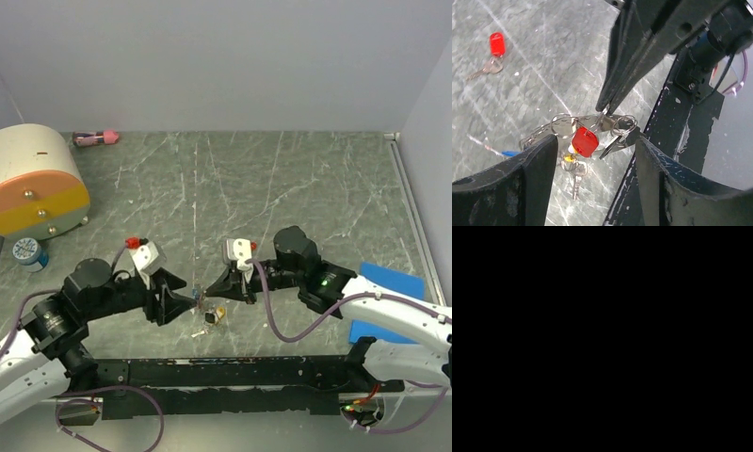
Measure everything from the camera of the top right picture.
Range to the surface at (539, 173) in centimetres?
10.4
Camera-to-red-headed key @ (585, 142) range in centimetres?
19.1
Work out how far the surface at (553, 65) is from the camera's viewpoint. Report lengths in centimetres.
39.0
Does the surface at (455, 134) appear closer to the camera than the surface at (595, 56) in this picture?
yes
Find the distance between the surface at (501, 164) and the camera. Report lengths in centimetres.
9.6
